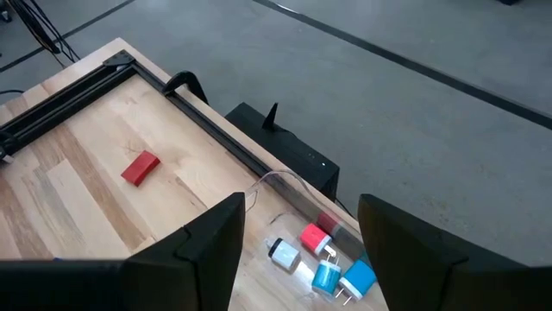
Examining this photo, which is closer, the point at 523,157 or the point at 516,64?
the point at 523,157

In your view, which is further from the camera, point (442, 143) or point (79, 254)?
point (442, 143)

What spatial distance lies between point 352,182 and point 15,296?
1457 millimetres

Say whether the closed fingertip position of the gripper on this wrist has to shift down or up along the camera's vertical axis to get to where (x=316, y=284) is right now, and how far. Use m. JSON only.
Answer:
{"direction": "down", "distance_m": 0.143}

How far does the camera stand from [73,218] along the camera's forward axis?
0.483 m

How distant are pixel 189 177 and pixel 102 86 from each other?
347 mm

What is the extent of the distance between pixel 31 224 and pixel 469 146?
1761 mm

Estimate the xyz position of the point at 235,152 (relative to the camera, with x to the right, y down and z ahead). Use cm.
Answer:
(-7.3, -0.9, 50.2)

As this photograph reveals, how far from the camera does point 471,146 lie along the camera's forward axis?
1.467 m

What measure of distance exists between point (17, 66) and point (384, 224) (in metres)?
3.004

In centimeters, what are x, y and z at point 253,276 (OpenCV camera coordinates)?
(-3.2, 17.0, 39.8)

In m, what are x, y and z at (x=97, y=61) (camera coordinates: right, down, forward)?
(-0.458, -0.246, 0.716)

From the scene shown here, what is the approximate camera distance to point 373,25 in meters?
2.101

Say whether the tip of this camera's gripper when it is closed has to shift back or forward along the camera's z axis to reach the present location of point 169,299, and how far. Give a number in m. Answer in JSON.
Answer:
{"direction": "back", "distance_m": 0.061}

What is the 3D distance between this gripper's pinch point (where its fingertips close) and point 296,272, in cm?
32.0

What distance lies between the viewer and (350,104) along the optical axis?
5.612ft

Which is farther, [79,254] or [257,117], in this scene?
[257,117]

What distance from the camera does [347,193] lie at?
139.6cm

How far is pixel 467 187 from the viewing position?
53.11 inches

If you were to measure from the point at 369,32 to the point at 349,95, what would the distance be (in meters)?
0.662

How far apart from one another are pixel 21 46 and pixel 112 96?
2.548 meters

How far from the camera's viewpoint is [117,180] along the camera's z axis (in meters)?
0.515

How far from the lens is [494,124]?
1.522 meters

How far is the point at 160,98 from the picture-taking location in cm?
61.9

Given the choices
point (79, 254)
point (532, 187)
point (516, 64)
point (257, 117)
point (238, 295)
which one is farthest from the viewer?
point (516, 64)

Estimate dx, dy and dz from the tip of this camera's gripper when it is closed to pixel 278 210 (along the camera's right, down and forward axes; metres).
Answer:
(-0.007, 0.066, 0.339)

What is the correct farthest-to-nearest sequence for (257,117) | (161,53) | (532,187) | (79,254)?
1. (161,53)
2. (532,187)
3. (257,117)
4. (79,254)
